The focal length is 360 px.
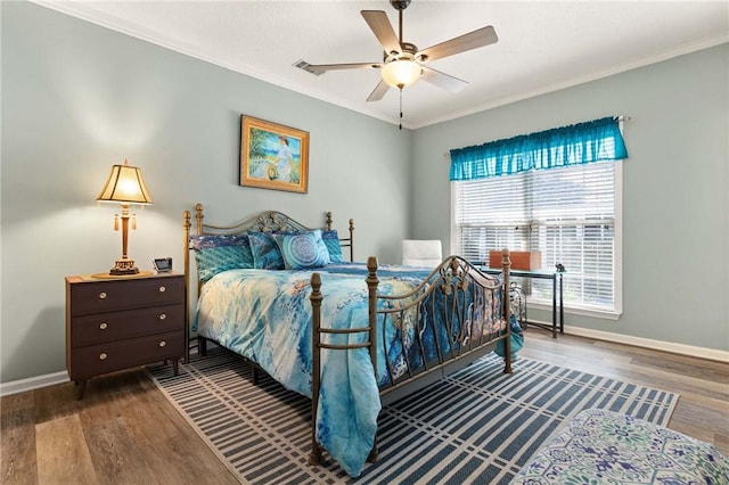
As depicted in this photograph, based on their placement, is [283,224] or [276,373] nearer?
[276,373]

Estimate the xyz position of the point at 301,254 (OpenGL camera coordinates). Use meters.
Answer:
(-0.57, -0.11, -3.25)

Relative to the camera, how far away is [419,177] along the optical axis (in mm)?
5430

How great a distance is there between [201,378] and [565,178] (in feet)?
13.5

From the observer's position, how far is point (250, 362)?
2.44m

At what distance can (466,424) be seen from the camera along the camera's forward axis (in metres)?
2.02

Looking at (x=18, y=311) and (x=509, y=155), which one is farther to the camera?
(x=509, y=155)

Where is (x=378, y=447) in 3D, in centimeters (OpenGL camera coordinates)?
(7, -103, -179)

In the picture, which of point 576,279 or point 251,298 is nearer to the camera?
point 251,298

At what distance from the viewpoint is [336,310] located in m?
1.72

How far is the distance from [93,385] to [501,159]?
4.56m

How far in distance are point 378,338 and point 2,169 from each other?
2710 millimetres

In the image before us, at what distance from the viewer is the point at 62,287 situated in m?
2.60

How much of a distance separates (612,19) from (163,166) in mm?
3802

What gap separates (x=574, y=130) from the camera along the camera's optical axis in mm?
3842

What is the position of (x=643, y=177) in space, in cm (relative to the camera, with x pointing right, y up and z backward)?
(269, 63, -346)

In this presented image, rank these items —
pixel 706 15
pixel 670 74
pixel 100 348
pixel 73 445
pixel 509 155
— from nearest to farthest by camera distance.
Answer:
1. pixel 73 445
2. pixel 100 348
3. pixel 706 15
4. pixel 670 74
5. pixel 509 155

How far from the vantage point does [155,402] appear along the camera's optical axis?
2268mm

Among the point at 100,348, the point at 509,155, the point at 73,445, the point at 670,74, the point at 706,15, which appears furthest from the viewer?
the point at 509,155

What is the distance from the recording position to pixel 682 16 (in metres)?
2.76

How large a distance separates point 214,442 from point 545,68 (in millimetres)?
4192

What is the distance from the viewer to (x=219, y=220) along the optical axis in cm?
341

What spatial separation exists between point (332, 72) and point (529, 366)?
3.28m
